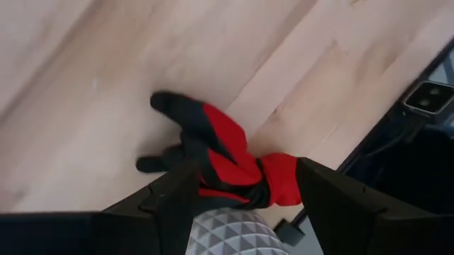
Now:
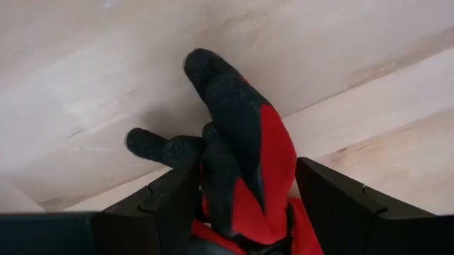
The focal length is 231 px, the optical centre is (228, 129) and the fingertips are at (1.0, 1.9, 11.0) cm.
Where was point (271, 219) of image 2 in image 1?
[244, 167]
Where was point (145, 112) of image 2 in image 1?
[140, 145]
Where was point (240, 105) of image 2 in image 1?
[193, 113]
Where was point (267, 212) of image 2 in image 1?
[239, 164]
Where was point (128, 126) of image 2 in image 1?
[133, 159]
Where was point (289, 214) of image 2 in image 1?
[258, 163]
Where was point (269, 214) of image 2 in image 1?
[241, 164]
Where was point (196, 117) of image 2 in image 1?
[173, 132]
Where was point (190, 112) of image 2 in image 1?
[167, 130]
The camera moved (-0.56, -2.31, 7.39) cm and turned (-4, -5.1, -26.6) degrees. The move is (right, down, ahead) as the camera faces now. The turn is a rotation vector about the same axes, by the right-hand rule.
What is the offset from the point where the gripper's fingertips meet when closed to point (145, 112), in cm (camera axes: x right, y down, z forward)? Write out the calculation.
In image 1: (140, 145)
Lens distortion: small
Corrected for the turn = (140, 145) rotated by (4, 5.1, 26.6) degrees = (168, 94)
Shift in x = 168 − 145 = 23 px
Pixels from centre = 168 − 228 = -60 px
Depth = (focal length × move right − pixels from centre × move ahead) ÷ shift = (231 × (-0.56) − (-60) × 7.39) ÷ 23 = (-129.36 − (-443.4)) ÷ 23 = 314.04 ÷ 23 = 13.7 cm
Right of the camera = (x − centre x) × depth ÷ focal length = (145 − 228) × 13.7 ÷ 231 = -4.9 cm
Down from the camera = (y − centre y) × depth ÷ focal length = (112 − 129) × 13.7 ÷ 231 = -1.0 cm
Offset = (right, down, depth) − fingertips = (-4.9, -1.0, 13.7) − (1.0, 1.9, 11.0) = (-5.9, -2.9, 2.7) cm
Between the fingers? no
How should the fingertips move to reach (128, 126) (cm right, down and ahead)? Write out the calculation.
In image 1: (133, 159)
Lens distortion: small
Corrected for the turn = (133, 159) rotated by (4, 5.1, 26.6) degrees = (156, 103)
Shift in x = 156 − 128 = 28 px
Pixels from centre = 156 − 228 = -72 px
Depth = (focal length × move right − pixels from centre × move ahead) ÷ shift = (231 × (-0.56) − (-72) × 7.39) ÷ 28 = (-129.36 − (-532.08)) ÷ 28 = 402.72 ÷ 28 = 14.4 cm
Right of the camera = (x − centre x) × depth ÷ focal length = (128 − 228) × 14.4 ÷ 231 = -6.2 cm
Down from the camera = (y − centre y) × depth ÷ focal length = (126 − 129) × 14.4 ÷ 231 = -0.2 cm
Offset = (right, down, depth) − fingertips = (-6.2, -0.2, 14.4) − (1.0, 1.9, 11.0) = (-7.2, -2.1, 3.4) cm
Between the fingers? no
